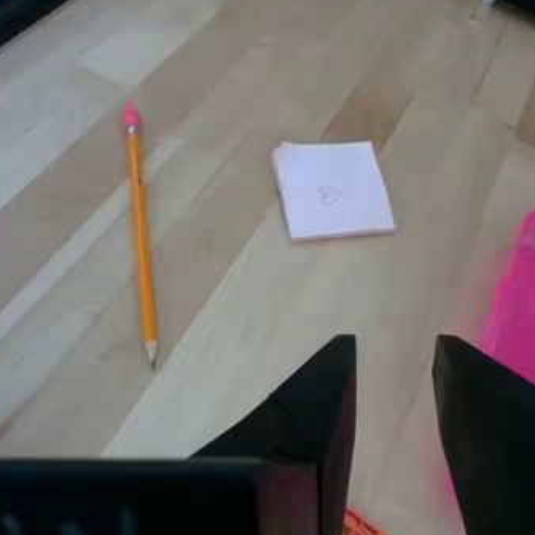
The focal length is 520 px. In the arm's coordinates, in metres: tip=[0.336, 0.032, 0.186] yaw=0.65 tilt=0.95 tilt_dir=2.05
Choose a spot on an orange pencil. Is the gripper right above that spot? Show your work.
Orange pencil: pixel (131, 117)
Spot straight below the gripper: (280, 510)
Offset right in the picture ≈ -0.128 m
Offset up in the picture ≈ 0.254 m
Picture right, in the arm's axes = (cos(yaw), sin(yaw)) = (cos(0.65), sin(0.65)) = (0.796, 0.605)
Picture up, in the arm's axes = (-sin(yaw), cos(yaw)) = (-0.605, 0.796)
Move = offset right × picture right + offset up × picture up = -0.128 × (0.796, 0.605) + 0.254 × (-0.605, 0.796) = (-0.256, 0.125) m
New position = tip + move = (0.336, 0.032) + (-0.256, 0.125) = (0.080, 0.157) m
Distance to move = √((-0.256)² + 0.125²) = 0.285 m
Lined up (within 0.02 m)? 0.285 ≥ 0.02, so no
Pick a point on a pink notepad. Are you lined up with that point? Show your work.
Pink notepad: pixel (333, 191)
Spot straight below the gripper: (280, 510)
Offset right in the picture ≈ 0.021 m
Offset up in the picture ≈ 0.209 m
Picture right, in the arm's axes = (cos(yaw), sin(yaw)) = (cos(0.65), sin(0.65)) = (0.796, 0.605)
Picture up, in the arm's axes = (-sin(yaw), cos(yaw)) = (-0.605, 0.796)
Move = offset right × picture right + offset up × picture up = 0.021 × (0.796, 0.605) + 0.209 × (-0.605, 0.796) = (-0.110, 0.179) m
New position = tip + move = (0.336, 0.032) + (-0.110, 0.179) = (0.226, 0.211) m
Distance to move = √((-0.110)² + 0.179²) = 0.210 m
Lined up (within 0.02 m)? 0.210 ≥ 0.02, so no
